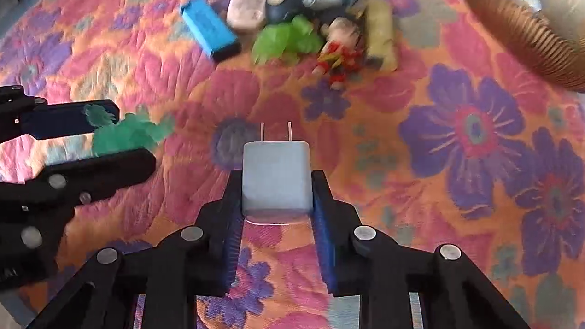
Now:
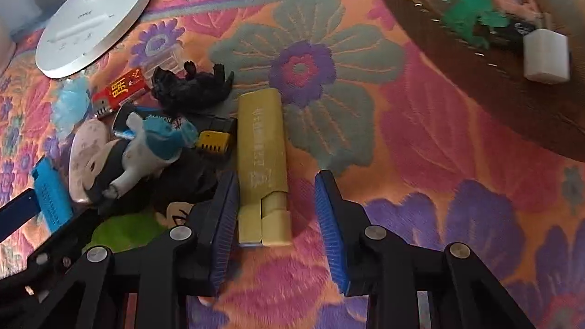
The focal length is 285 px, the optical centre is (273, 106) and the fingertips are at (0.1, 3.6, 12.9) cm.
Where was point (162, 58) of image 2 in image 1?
out of view
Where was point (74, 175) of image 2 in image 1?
[235, 10]
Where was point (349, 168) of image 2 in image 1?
[426, 47]
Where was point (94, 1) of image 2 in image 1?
out of view
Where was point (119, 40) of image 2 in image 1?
out of view
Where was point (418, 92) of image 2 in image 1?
[465, 33]
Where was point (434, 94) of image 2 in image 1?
[474, 37]
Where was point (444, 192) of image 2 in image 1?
[476, 74]
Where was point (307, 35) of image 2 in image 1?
out of view
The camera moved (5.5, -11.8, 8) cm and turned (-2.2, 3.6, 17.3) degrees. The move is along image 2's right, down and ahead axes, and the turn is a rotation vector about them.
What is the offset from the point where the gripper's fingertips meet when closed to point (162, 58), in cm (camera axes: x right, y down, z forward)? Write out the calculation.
Match in image 1: out of view, so can't triangulate
Depth by eye ≈ 18.3 cm
Right of the camera ≈ -7.6 cm
Down from the camera ≈ -3.3 cm
Offset = (right, down, depth) - fingertips = (-7.6, -3.3, 18.3) - (0.1, 3.6, 12.9) = (-7.7, -6.9, 5.4) cm
Would the fingertips close on that exact spot? no
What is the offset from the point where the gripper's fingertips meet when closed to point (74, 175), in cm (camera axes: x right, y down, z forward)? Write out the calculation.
Match in image 1: (235, 10)
Lens distortion: too large to triangulate
Depth by eye ≈ 14.3 cm
Right of the camera ≈ -12.6 cm
Down from the camera ≈ 4.4 cm
Offset = (right, down, depth) - fingertips = (-12.6, 4.4, 14.3) - (0.1, 3.6, 12.9) = (-12.7, 0.8, 1.4) cm
Would the fingertips close on that exact spot? no
